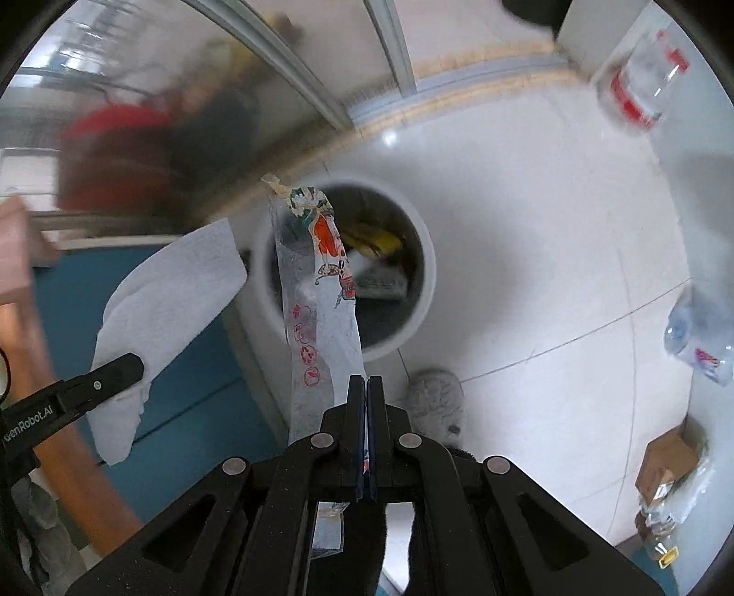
further back: the spot at (308, 297) or the spot at (503, 131)	The spot at (503, 131)
more distant of the spot at (429, 261) / the spot at (382, 262)	The spot at (382, 262)
distance camera to the spot at (232, 419)	54.1 cm
distance from the spot at (308, 297) to the spot at (232, 419)	52.4 cm
camera depth of the spot at (436, 412)	56.0 cm
the spot at (220, 182) observed depth	59.9 cm
point-to-point distance the spot at (429, 261)–the spot at (382, 262)	18.4 cm
d(the spot at (503, 131), the spot at (436, 412))	63.8 cm
